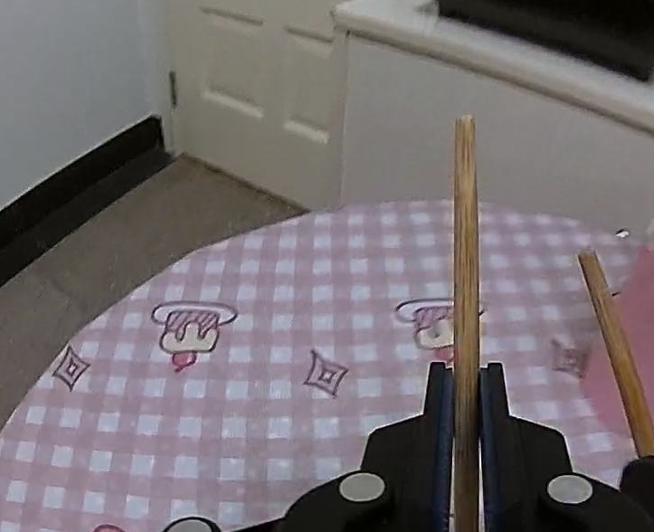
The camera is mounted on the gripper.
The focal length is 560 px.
Q: If I'm looking through this camera, how far away is the surface at 2,80? (in cm)
A: About 122.2 cm.
Q: What's the distance to the surface at 70,433 from the camera position? (in cm)
A: About 27.5 cm.
Q: Would the surface at 582,52 be farther from the viewpoint than the surface at 140,28? Write 1 for yes and 0 for no.
A: 0
Q: What's the distance from my viewpoint to the surface at 629,216? (in cm)
A: About 48.9 cm.
Q: Is it the surface at 560,333 or the surface at 74,23 that's farther from the camera?
A: The surface at 74,23.
